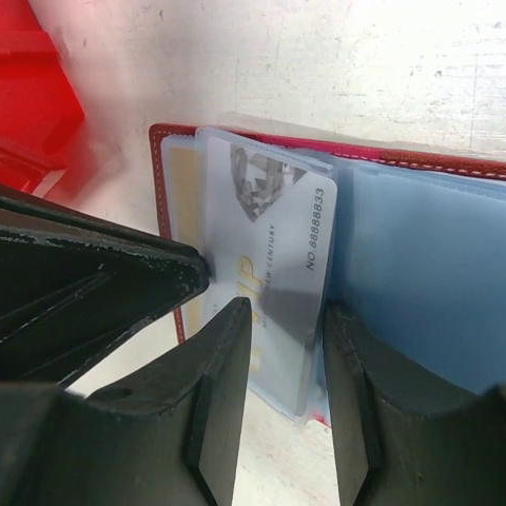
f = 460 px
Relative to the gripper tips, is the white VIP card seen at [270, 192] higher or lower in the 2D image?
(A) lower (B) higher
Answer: B
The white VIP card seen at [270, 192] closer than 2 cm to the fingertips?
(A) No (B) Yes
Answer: A
